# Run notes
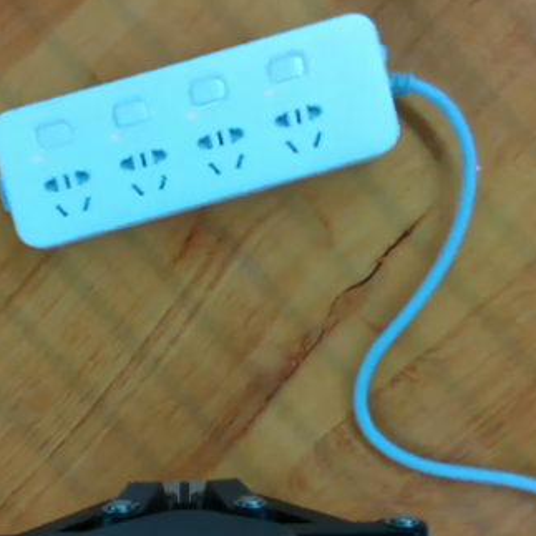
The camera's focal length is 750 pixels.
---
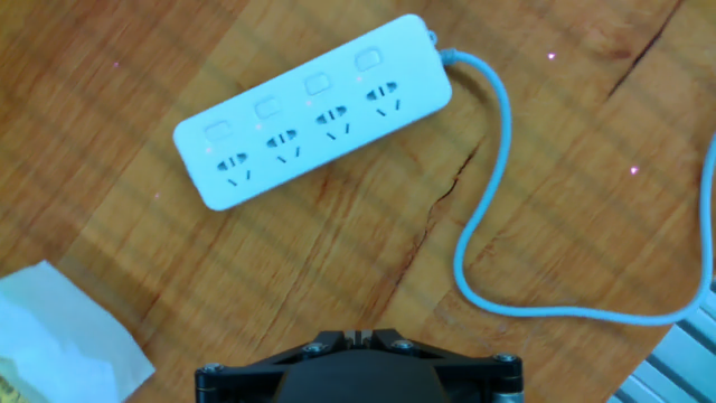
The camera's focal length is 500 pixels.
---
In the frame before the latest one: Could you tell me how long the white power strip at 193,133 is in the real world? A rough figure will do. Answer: Looks like 21cm.
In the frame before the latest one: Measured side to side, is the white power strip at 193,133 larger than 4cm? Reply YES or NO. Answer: YES
